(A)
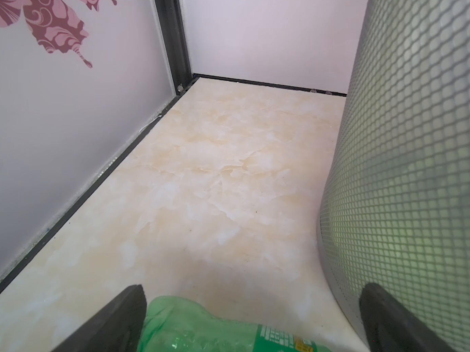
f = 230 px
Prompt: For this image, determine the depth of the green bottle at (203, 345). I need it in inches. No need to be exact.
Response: Looks like 4 in.

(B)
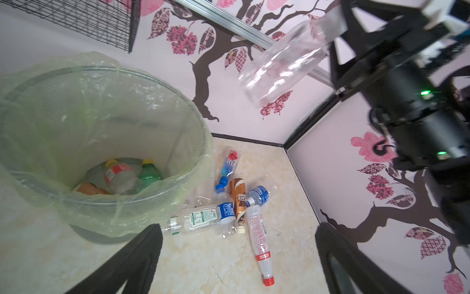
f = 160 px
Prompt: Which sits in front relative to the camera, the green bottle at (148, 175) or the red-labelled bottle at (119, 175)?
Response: That's the red-labelled bottle.

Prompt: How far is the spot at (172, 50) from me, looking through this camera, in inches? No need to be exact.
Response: It's about 20 in away.

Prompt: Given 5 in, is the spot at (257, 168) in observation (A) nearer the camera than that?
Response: No

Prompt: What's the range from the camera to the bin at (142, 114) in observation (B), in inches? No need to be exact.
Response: Roughly 15 in from the viewpoint.

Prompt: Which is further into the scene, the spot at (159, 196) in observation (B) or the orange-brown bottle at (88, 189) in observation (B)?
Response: I think the orange-brown bottle at (88, 189) in observation (B).

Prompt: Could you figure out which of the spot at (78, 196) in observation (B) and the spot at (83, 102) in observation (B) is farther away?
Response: It's the spot at (83, 102) in observation (B).

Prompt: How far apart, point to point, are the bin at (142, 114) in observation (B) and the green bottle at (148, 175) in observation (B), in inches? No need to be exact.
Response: I get 7 in.

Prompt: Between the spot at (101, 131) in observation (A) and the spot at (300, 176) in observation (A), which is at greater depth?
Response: The spot at (101, 131) in observation (A) is farther.

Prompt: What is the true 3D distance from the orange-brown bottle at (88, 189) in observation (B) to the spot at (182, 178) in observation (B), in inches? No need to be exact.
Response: Approximately 12 in.

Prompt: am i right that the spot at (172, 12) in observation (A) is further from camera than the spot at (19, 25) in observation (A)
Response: Yes

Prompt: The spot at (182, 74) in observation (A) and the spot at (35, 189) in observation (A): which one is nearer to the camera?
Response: Going with the spot at (35, 189) in observation (A).

